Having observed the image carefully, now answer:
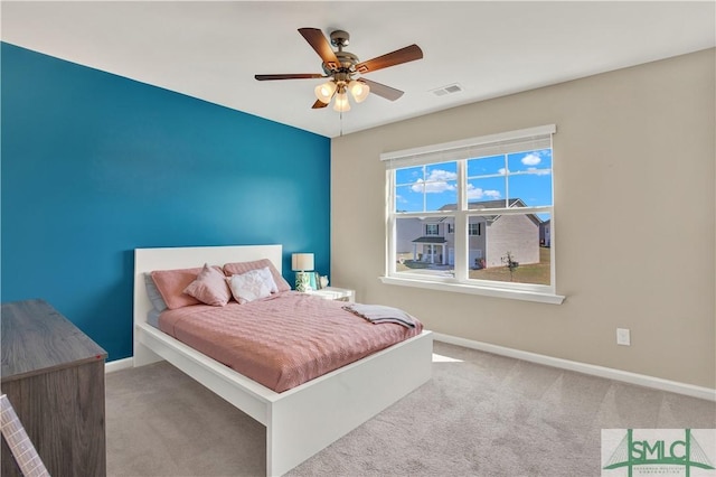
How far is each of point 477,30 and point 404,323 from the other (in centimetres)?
209

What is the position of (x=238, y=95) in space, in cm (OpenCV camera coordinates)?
(-117, -140, 344)

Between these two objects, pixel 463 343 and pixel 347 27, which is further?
pixel 463 343

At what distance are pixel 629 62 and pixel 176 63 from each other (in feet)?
11.6

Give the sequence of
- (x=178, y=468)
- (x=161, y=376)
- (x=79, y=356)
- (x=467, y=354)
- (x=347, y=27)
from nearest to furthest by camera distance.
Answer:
1. (x=79, y=356)
2. (x=178, y=468)
3. (x=347, y=27)
4. (x=161, y=376)
5. (x=467, y=354)

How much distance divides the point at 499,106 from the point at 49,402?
12.4ft

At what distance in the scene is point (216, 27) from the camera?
7.54 feet

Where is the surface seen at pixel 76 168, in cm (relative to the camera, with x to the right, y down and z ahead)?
(-226, -56, 282)

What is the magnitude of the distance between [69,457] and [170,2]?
2.28 m

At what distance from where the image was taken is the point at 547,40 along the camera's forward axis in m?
2.42

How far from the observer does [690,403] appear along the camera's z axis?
2453 mm

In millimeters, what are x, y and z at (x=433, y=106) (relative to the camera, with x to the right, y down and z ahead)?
(801, -1395, 3727)

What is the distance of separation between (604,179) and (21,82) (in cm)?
457

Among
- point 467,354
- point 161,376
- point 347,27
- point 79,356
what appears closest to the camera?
point 79,356

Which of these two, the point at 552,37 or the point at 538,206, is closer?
the point at 552,37

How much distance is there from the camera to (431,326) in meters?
3.97

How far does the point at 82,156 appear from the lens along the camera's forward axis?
2.85 metres

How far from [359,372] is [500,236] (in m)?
2.20

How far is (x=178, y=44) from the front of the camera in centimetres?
250

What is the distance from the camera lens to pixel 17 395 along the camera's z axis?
42.4 inches

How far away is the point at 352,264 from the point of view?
4.73m

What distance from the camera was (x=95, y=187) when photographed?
2922mm

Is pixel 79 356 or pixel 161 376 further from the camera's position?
pixel 161 376
